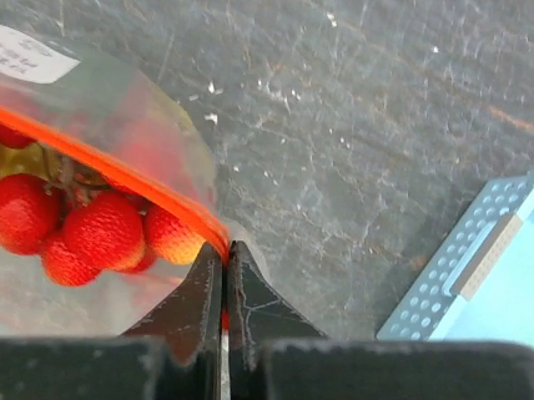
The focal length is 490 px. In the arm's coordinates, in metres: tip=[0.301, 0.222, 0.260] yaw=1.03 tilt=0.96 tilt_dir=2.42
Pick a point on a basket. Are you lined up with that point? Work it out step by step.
Basket: pixel (533, 264)
Where the gripper would land if it went straight down: (181, 235)
Error right in the image: about 0.372 m
Error up in the image: about -0.041 m
Image right, in the arm's axes = (cos(yaw), sin(yaw)) = (cos(1.03), sin(1.03)) = (0.515, 0.857)
Image up, in the arm's axes = (-sin(yaw), cos(yaw)) = (-0.857, 0.515)
Move = error right * image right + error up * image up = 0.372 * (0.515, 0.857) + (-0.041) * (-0.857, 0.515) = (0.227, 0.298) m
Target = tip + move = (0.301, 0.222) + (0.227, 0.298) = (0.528, 0.520) m
Length of the move = sqrt(0.227^2 + 0.298^2) = 0.375 m
Lined up (within 0.02 m)? 0.375 >= 0.02, so no
